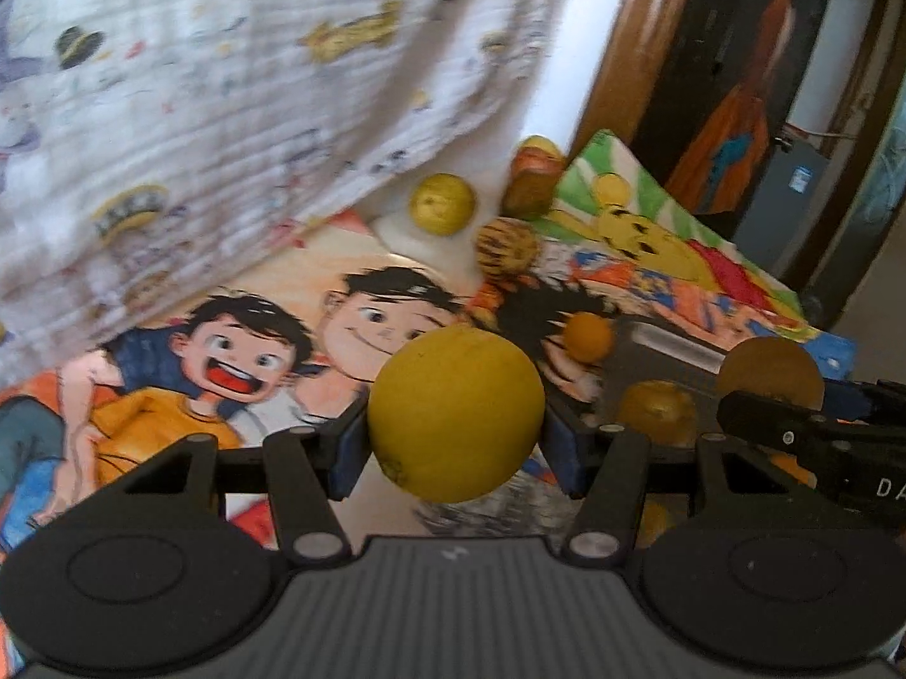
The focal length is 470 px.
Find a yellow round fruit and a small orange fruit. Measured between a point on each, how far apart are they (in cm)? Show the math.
Yellow round fruit: at (455, 416), depth ≈ 12.0 cm
Small orange fruit: at (586, 335), depth ≈ 31.1 cm
Gap across the image ≈ 8.8 cm
Depth gap = 31.1 - 12.0 = 19.1 cm
Distance = sqrt(gap across the image^2 + depth gap^2) = sqrt(8.8^2 + 19.1^2) = 21.0 cm
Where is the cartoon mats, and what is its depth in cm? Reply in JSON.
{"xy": [250, 361], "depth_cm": 24.0}
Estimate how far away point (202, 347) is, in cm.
23.3
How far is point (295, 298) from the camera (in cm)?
29.0
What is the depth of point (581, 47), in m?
0.552
